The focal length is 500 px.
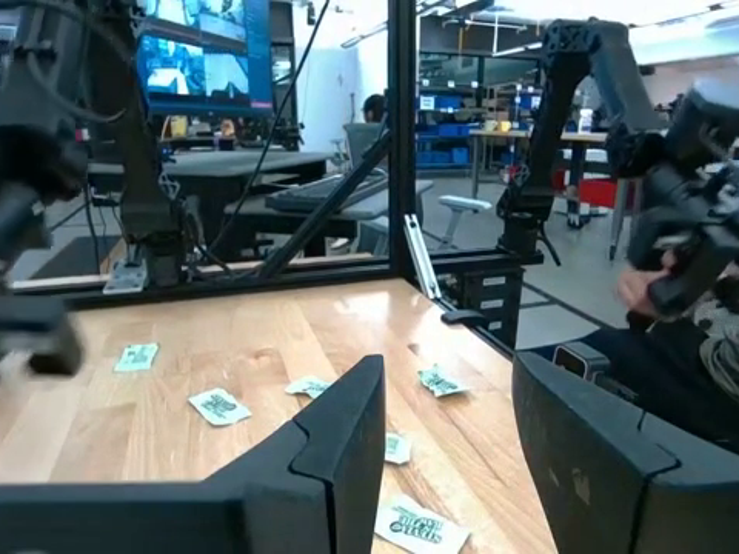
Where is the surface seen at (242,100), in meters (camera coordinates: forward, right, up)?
(1.536, -0.382, 0.534)

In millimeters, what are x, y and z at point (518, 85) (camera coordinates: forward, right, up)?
(4911, 1490, 1919)

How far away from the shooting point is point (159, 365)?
543mm

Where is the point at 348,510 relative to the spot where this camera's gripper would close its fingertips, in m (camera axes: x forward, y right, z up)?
(-0.041, -0.020, -0.011)

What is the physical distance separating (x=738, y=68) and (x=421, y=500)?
18.147 ft

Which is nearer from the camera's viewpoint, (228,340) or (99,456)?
(99,456)

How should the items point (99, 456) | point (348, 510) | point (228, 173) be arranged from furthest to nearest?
1. point (228, 173)
2. point (99, 456)
3. point (348, 510)

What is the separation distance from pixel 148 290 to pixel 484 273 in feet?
1.751

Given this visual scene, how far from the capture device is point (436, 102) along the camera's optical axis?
5.018 meters

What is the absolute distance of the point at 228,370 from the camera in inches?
20.80

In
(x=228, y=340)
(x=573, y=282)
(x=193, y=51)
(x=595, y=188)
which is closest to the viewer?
(x=228, y=340)

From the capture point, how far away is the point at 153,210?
696mm

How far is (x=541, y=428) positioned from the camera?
0.086 metres

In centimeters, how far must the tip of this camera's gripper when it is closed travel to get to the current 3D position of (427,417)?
34.6

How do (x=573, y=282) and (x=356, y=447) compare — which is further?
(x=573, y=282)

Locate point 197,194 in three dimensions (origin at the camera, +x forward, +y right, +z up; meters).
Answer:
(1.157, -0.388, 0.187)

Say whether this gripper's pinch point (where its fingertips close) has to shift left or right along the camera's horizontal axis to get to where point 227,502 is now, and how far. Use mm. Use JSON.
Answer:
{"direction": "left", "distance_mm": 27}

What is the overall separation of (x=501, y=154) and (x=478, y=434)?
497.9 centimetres

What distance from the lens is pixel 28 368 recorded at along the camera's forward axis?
12.74 inches

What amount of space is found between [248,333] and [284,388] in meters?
0.150

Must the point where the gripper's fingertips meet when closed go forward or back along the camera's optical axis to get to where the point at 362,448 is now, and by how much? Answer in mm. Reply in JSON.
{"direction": "back", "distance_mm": 33}

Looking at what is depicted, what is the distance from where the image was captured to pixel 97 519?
0.119ft

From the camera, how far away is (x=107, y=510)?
0.117ft

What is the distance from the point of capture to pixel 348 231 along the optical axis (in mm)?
1107

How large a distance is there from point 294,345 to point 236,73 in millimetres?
1168

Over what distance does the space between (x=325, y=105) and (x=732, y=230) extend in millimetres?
4170

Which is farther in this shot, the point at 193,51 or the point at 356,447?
the point at 193,51
